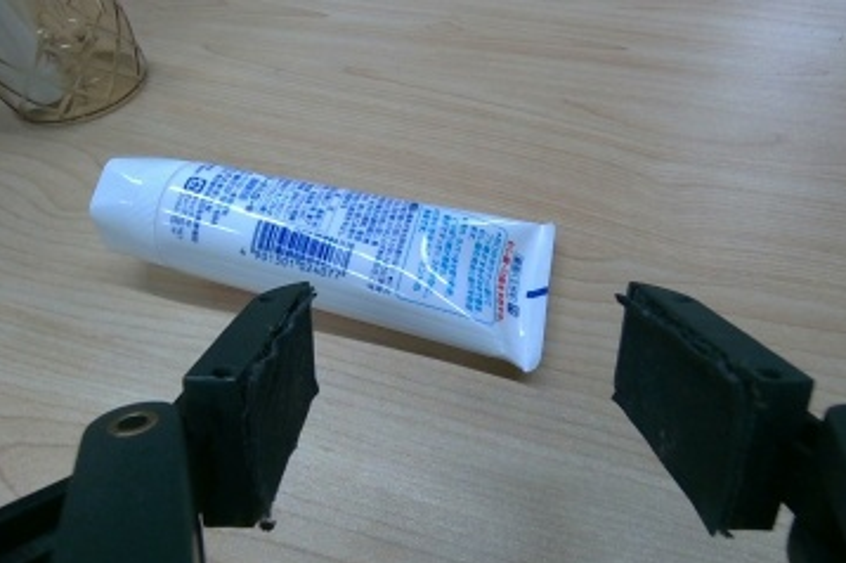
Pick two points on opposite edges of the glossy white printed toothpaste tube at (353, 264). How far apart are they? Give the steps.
Real size ≈ 15.4 cm
Edges: (93, 217), (547, 299)
Size in pixels = sqrt((547 - 93)^2 + (299 - 217)^2) = 461 px
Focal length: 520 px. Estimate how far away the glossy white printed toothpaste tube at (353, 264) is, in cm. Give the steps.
Depth = focal length * real size / size in pixels = 520 * 15.4 / 461 = 17.4 cm
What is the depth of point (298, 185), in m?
0.174
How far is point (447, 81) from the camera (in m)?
0.264
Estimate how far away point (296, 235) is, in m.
0.163
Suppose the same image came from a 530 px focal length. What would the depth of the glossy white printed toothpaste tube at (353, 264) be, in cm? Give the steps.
Depth = focal length * real size / size in pixels = 530 * 15.4 / 461 = 17.7 cm
